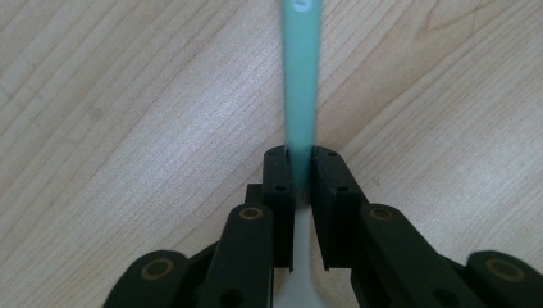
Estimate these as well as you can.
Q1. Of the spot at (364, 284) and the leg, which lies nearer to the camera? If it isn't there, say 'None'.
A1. None

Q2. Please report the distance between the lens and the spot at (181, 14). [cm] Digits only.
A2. 10.7

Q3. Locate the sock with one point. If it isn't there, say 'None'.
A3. None

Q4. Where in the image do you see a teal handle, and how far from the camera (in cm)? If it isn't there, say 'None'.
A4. (301, 84), 9.1 centimeters

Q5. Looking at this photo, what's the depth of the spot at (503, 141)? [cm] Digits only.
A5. 10.8

